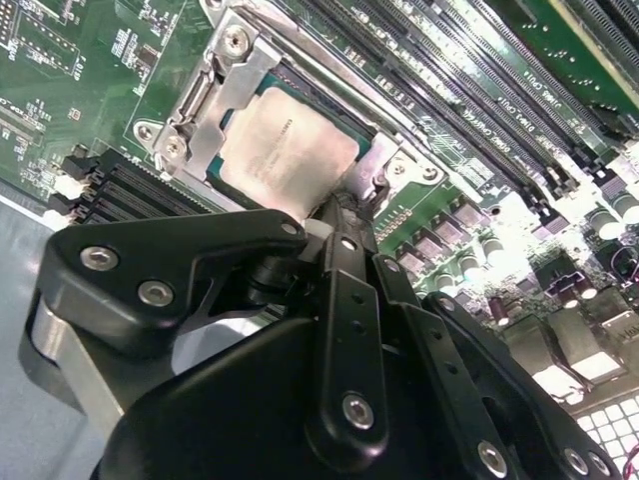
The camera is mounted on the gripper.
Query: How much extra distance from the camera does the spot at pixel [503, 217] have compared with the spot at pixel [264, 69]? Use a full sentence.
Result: From the viewpoint, the spot at pixel [503, 217] is farther than the spot at pixel [264, 69] by approximately 3.2 cm.
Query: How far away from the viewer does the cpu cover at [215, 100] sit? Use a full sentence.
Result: By my estimate, the cpu cover at [215, 100] is 13.4 cm from the camera.
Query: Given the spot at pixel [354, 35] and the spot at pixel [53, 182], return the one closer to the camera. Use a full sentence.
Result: Weighing the spot at pixel [354, 35] against the spot at pixel [53, 182] for camera distance, the nearer is the spot at pixel [354, 35].
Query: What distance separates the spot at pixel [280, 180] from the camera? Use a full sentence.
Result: The z-distance from the camera to the spot at pixel [280, 180] is 14.8 cm.
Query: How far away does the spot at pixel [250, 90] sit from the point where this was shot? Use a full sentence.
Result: Seen from the camera, the spot at pixel [250, 90] lies at a depth of 13.0 cm.
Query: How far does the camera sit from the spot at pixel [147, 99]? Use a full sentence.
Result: The spot at pixel [147, 99] is at a depth of 14.3 cm.
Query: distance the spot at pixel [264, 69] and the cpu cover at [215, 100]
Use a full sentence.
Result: As the crow flies, the spot at pixel [264, 69] to the cpu cover at [215, 100] is 2.1 cm.
